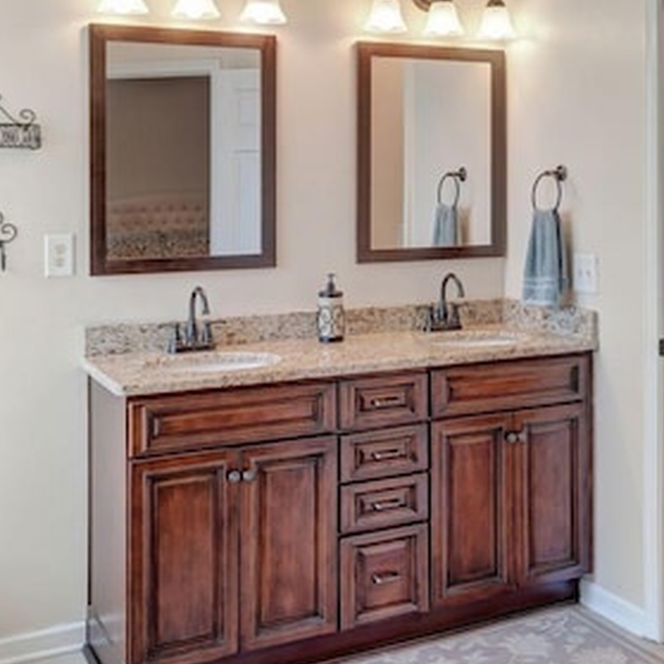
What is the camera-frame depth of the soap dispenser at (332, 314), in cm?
382.0
